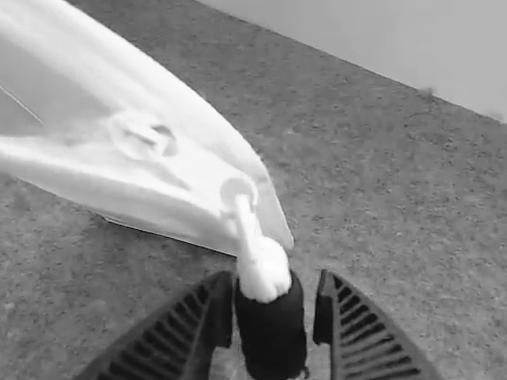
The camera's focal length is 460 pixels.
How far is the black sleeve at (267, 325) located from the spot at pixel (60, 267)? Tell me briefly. Estimated: 19.6 cm.
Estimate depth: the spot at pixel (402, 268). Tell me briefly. The spot at pixel (402, 268) sits about 28.0 cm away.
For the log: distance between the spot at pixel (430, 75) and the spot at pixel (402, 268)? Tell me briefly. Estimated: 23.8 cm.
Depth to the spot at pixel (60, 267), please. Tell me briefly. Depth: 27.4 cm.
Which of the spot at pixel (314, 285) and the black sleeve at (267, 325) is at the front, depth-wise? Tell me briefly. The closer one is the black sleeve at (267, 325).
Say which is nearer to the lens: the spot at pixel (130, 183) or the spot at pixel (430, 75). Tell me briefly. Looks like the spot at pixel (130, 183).
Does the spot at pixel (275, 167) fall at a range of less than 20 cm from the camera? No.
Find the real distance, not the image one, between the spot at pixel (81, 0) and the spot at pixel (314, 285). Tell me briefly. My estimate is 50.0 cm.
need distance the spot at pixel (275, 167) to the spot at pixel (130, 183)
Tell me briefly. Straight line: 22.9 cm.
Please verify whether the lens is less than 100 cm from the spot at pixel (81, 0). Yes.
